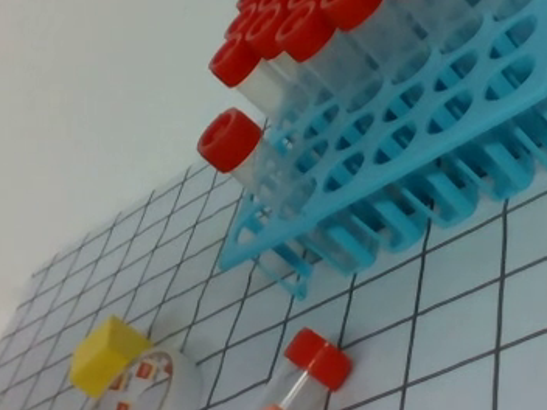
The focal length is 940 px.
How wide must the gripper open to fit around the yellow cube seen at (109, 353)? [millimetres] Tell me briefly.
The estimated width of the yellow cube seen at (109, 353) is 47mm.
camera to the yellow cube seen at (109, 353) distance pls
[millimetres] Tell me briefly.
The camera sees the yellow cube seen at (109, 353) at a depth of 555mm.
